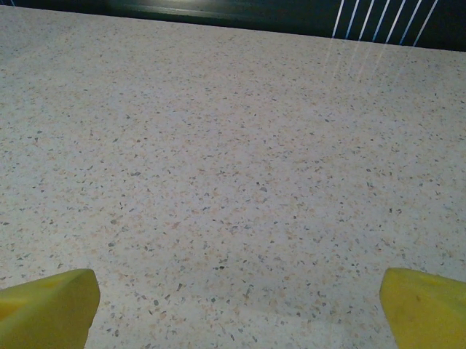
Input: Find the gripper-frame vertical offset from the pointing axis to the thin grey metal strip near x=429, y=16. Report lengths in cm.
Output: Up 9.8 centimetres
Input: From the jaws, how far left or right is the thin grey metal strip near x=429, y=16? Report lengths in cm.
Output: Right 25.0 centimetres
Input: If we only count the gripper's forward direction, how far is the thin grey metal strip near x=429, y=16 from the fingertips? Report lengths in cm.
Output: 35.2 centimetres
